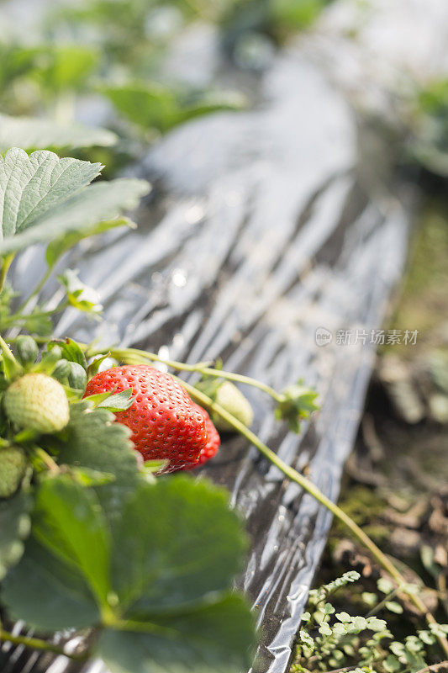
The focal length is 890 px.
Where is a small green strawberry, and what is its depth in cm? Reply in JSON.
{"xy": [227, 402], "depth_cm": 29.9}
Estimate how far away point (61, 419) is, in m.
0.222
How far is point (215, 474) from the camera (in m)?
0.304
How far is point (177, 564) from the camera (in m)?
0.200
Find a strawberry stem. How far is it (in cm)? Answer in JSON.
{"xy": [185, 367], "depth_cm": 28.2}
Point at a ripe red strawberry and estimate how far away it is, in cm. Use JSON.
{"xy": [156, 414], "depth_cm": 25.6}
